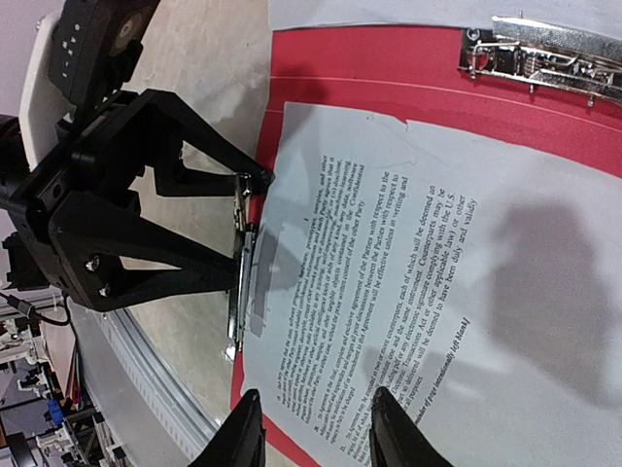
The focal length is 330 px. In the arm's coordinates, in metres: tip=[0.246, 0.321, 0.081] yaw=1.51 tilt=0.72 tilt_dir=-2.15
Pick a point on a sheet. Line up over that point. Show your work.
Sheet: pixel (434, 263)
Spot straight below the gripper: (398, 337)
Offset right in the image ≈ 0.016 m
Offset up in the image ≈ 0.036 m
Image right, in the arm's axes = (cos(yaw), sin(yaw)) = (cos(1.51), sin(1.51)) = (0.061, 0.998)
Image up, in the arm's axes = (-sin(yaw), cos(yaw)) = (-0.998, 0.061)
Move = offset right * image right + offset up * image up = 0.016 * (0.061, 0.998) + 0.036 * (-0.998, 0.061) = (-0.035, 0.018) m
Goal = tip + move = (0.246, 0.321) + (-0.035, 0.018) = (0.211, 0.339) m
Length of the move = sqrt((-0.035)^2 + 0.018^2) = 0.039 m
Lined up before moving (within 0.02 m)? 0.039 >= 0.02, so no
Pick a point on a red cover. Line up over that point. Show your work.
Red cover: pixel (398, 72)
Spot straight below the gripper: (398, 337)
Offset right in the image ≈ -0.001 m
Offset up in the image ≈ 0.120 m
Image right, in the arm's axes = (cos(yaw), sin(yaw)) = (cos(1.51), sin(1.51)) = (0.061, 0.998)
Image up, in the arm's axes = (-sin(yaw), cos(yaw)) = (-0.998, 0.061)
Move = offset right * image right + offset up * image up = -0.001 * (0.061, 0.998) + 0.120 * (-0.998, 0.061) = (-0.120, 0.006) m
Goal = tip + move = (0.246, 0.321) + (-0.120, 0.006) = (0.126, 0.327) m
Length of the move = sqrt((-0.120)^2 + 0.006^2) = 0.120 m
Lined up before moving (within 0.02 m)? 0.120 >= 0.02, so no
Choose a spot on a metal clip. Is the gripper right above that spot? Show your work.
Metal clip: pixel (530, 53)
Spot straight below the gripper: (398, 337)
Offset right in the image ≈ 0.059 m
Offset up in the image ≈ 0.119 m
Image right, in the arm's axes = (cos(yaw), sin(yaw)) = (cos(1.51), sin(1.51)) = (0.061, 0.998)
Image up, in the arm's axes = (-sin(yaw), cos(yaw)) = (-0.998, 0.061)
Move = offset right * image right + offset up * image up = 0.059 * (0.061, 0.998) + 0.119 * (-0.998, 0.061) = (-0.115, 0.066) m
Goal = tip + move = (0.246, 0.321) + (-0.115, 0.066) = (0.131, 0.387) m
Length of the move = sqrt((-0.115)^2 + 0.066^2) = 0.133 m
Lined up (within 0.02 m)? 0.133 >= 0.02, so no
